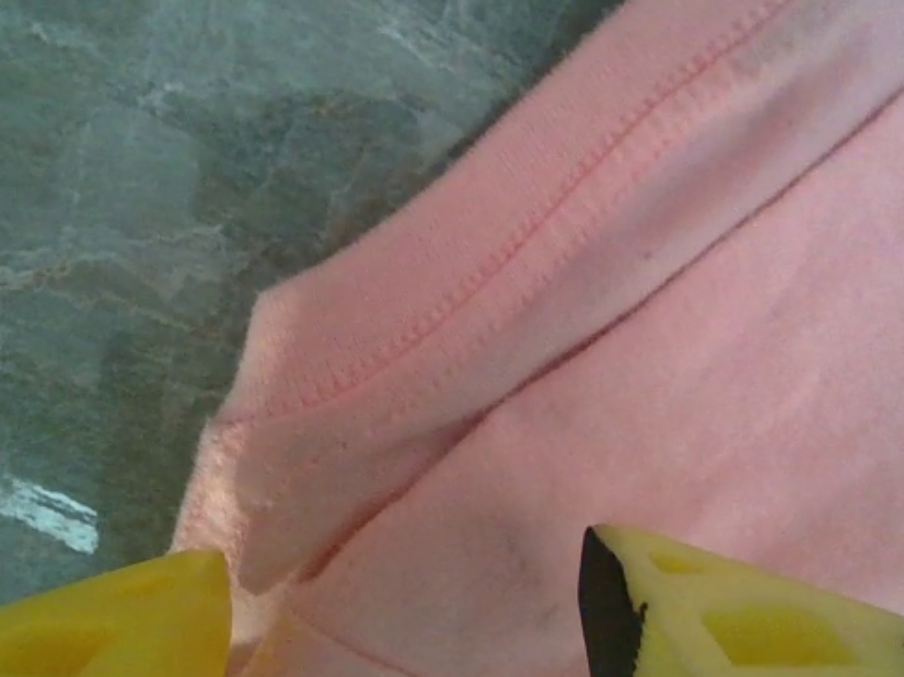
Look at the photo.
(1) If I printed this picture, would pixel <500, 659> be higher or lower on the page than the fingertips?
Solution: Lower.
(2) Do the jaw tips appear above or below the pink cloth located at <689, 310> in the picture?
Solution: Below.
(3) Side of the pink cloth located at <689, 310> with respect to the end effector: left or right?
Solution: Right.
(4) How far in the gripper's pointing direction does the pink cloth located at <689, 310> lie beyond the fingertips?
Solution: 21 mm.
